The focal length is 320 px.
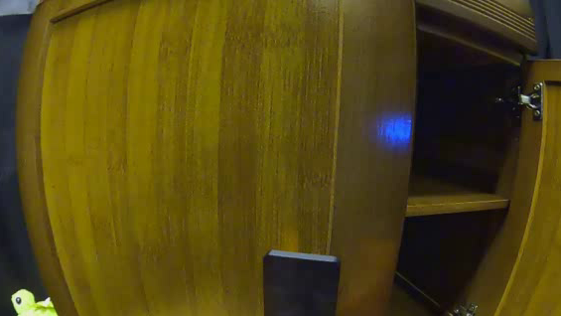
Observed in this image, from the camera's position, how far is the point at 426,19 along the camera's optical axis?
0.229m

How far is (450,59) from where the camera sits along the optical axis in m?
0.315

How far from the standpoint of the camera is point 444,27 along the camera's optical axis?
0.234m

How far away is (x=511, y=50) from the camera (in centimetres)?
24.9

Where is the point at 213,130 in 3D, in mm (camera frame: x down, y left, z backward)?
(-13, 27, -130)

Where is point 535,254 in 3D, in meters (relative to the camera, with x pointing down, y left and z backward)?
(0.101, -0.265, -0.236)

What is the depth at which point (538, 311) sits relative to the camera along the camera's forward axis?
20.6 cm

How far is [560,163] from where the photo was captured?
0.225m

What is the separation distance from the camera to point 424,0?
213mm

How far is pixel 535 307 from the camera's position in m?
0.212

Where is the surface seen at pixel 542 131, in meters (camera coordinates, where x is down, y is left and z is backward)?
(-0.045, -0.269, -0.248)

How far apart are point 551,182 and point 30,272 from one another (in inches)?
28.98

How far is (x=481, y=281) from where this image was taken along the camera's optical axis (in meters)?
0.300
